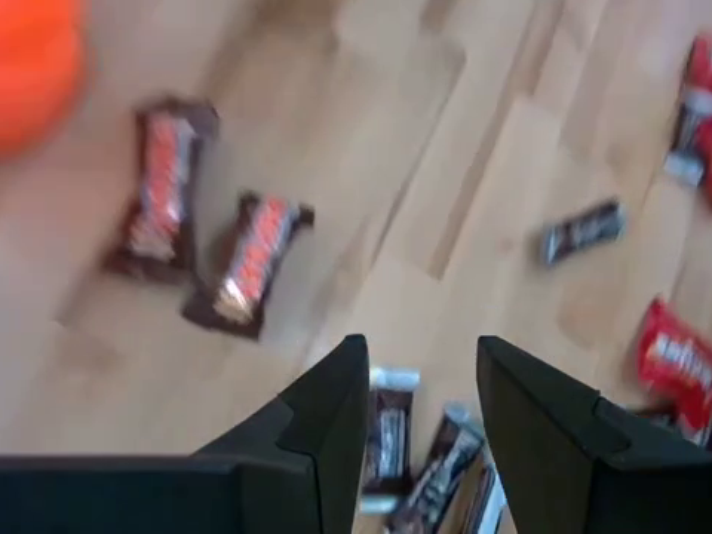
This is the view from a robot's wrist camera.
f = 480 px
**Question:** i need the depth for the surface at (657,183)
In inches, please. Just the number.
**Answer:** 14.4

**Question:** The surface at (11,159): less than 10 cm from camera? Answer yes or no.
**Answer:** No.

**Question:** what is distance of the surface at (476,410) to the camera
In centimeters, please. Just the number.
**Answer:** 28.8

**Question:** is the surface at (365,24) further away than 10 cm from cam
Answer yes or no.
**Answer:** Yes.

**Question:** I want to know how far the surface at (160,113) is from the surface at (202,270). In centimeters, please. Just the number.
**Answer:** 8.1

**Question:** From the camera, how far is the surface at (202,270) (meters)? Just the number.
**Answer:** 0.250

